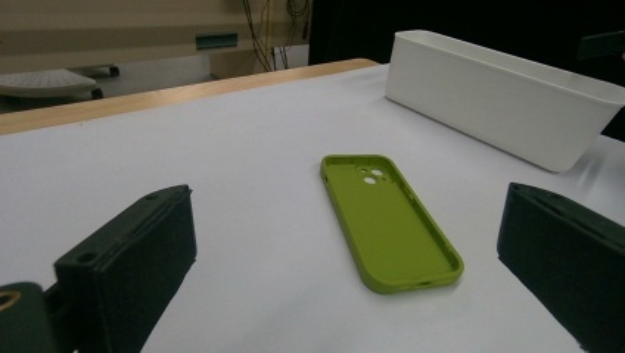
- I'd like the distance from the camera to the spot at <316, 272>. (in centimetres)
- It's roughly 21.9 centimeters from the lens.
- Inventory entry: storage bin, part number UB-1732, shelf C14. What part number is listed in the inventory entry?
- The part number listed is UB-1732.
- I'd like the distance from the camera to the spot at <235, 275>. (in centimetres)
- It's about 20.9 centimeters away.
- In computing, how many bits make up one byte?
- Eight bits
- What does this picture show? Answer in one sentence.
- A green phone case lies on a white surface between two dark gripper fingers, with a long white bin behind it.
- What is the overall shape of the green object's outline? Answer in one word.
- Rectangular
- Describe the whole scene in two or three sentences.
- A green phone case lies open side up on a white tabletop with a light wooden edge. A long white bin stands behind it on the right, and dark gripper fingers reach in from both sides. In the background there are some hanging cables and part of a wheeled base on the floor.
